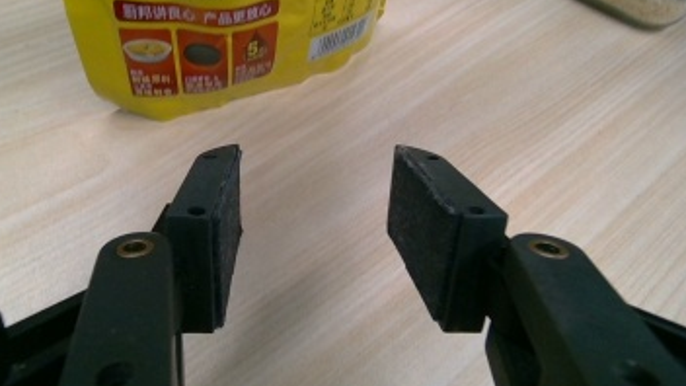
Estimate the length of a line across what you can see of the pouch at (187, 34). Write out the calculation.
Actual size ≈ 11.9 cm
Edges: (73, 34), (373, 34)
Size in the image = 373 − 73 = 300 px
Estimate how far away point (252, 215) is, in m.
0.148
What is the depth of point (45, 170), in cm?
15.1
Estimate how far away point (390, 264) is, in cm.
14.2
